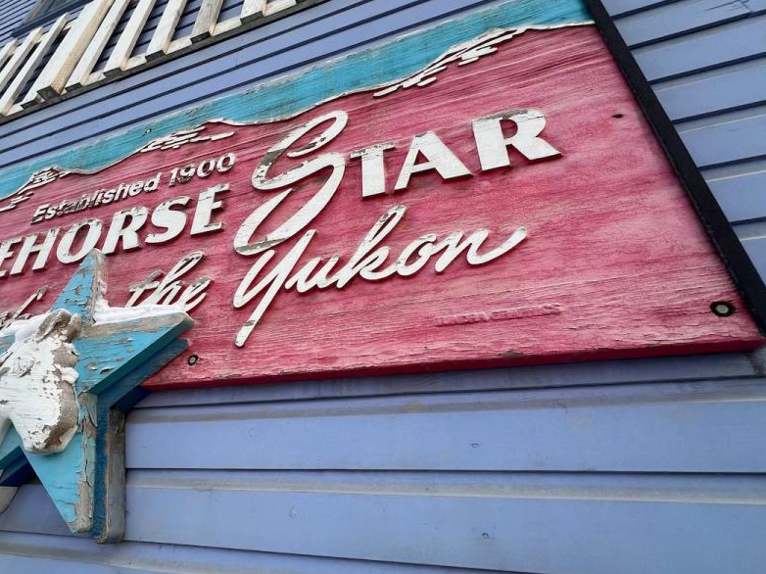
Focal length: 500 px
Which one's further back, the white vertical slat located at (71, 47) or the teal painted star located at (98, 400)?
Answer:
The white vertical slat
what is distance of the wooden star sculpture located at (51, 409) to the camera
Roughly is fine.
Answer:
1.2 m
how far apart the white vertical slat located at (71, 47) and the teal painted star located at (98, 400)
Roughly is fine.
Answer:
2.3 m
